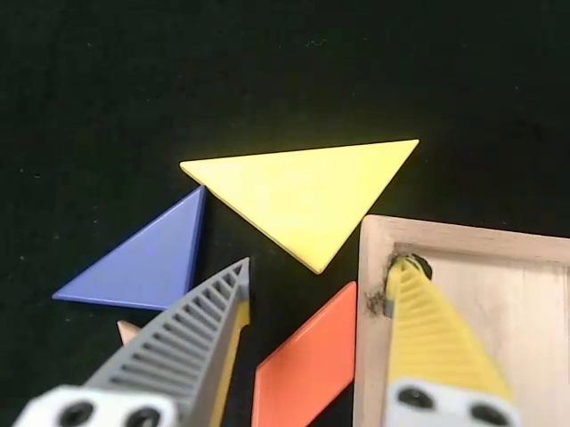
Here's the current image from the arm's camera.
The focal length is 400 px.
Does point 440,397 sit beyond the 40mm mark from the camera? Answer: yes
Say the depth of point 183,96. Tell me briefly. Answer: The estimated depth of point 183,96 from the camera is 16.7cm.
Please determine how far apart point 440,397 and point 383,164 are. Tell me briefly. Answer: Measured in 3D, the distance from point 440,397 to point 383,164 is 10.1cm.
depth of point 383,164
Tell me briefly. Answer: The z-distance from the camera to point 383,164 is 15.9cm.
